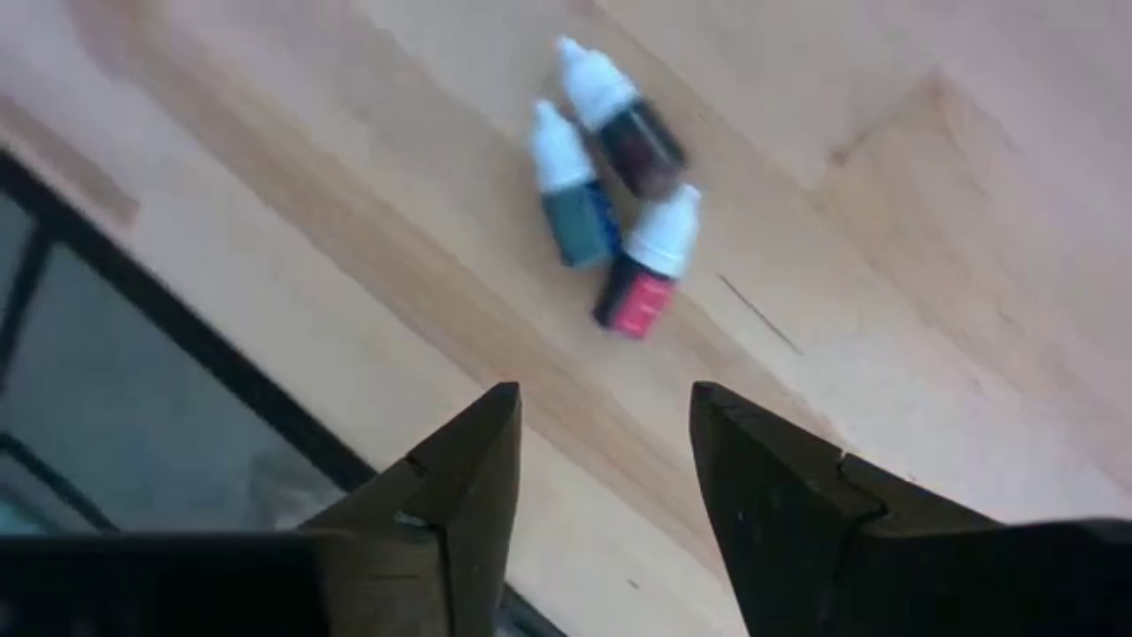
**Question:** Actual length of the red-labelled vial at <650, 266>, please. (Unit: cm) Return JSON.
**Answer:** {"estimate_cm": 4.7}

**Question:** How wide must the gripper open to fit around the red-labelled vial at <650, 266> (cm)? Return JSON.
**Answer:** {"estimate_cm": 1.9}

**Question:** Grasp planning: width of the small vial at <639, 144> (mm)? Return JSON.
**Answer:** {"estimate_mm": 17}

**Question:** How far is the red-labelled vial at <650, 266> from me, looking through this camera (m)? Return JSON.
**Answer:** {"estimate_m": 0.166}

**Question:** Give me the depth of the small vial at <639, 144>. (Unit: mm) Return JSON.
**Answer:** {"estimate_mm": 157}

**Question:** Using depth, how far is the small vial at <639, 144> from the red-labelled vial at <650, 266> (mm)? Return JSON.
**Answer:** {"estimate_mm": 34}

